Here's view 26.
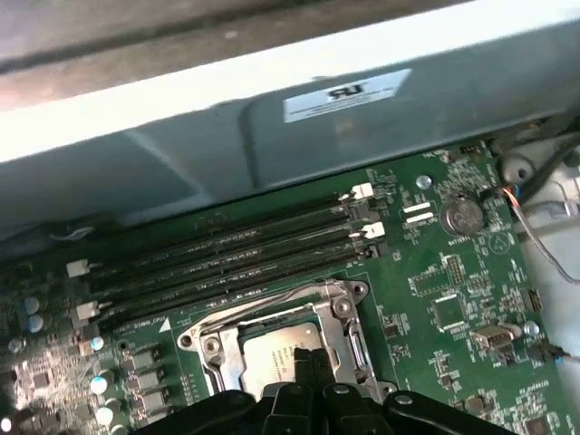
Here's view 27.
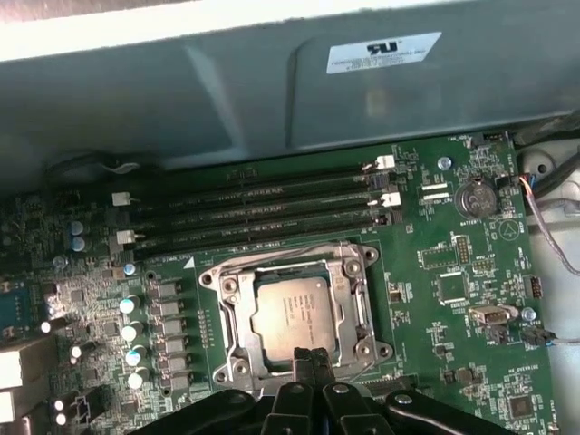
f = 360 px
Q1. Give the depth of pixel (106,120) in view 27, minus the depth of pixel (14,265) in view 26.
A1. -2.1 inches

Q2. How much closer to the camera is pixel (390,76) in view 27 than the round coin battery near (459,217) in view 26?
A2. 2.9 inches

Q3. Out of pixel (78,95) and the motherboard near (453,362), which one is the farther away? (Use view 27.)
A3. the motherboard near (453,362)

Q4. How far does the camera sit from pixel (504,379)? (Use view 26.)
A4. ~7.7 inches

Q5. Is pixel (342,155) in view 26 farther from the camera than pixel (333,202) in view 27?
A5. no

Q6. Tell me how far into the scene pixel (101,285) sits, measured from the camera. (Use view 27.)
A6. ~8.0 inches

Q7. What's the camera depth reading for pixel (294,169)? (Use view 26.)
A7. ~6.4 inches

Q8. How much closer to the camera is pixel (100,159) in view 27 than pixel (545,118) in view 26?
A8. 1.1 inches

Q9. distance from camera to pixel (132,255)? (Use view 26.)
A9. ~7.3 inches

